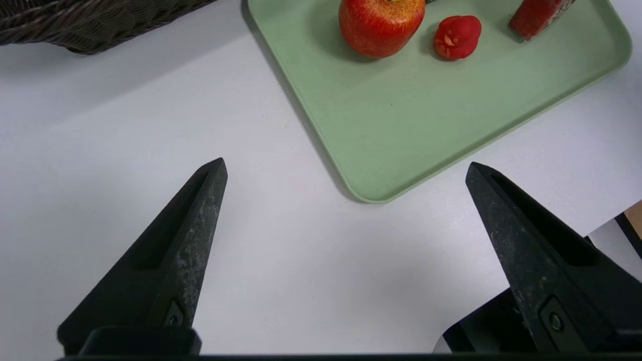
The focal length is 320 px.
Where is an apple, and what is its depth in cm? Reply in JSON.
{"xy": [379, 23], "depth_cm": 28.3}
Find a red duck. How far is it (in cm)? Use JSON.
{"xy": [458, 34], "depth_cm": 31.9}
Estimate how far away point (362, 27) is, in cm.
28.9
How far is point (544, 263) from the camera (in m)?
0.081
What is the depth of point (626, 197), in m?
0.361
